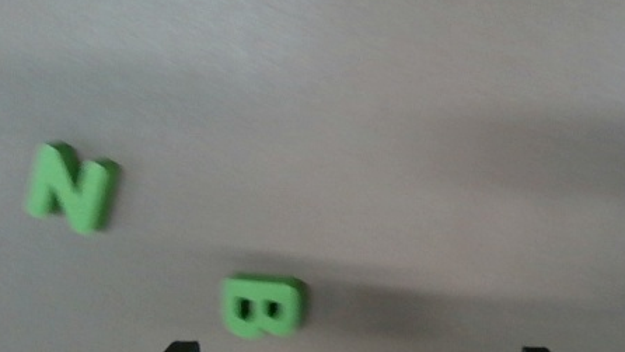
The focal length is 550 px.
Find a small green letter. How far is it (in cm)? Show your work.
Position in the image: (69, 188)
Opposite edges: (33, 173), (110, 202)
Apparent size = sqrt((110 - 33)^2 + (202 - 173)^2) = 82 px
True size ≈ 3.2 cm
Depth = focal length * true size / apparent size = 550 * 3.2 / 82 = 21.5 cm
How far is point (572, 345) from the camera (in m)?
0.218
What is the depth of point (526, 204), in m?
0.211
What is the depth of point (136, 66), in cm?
21.6
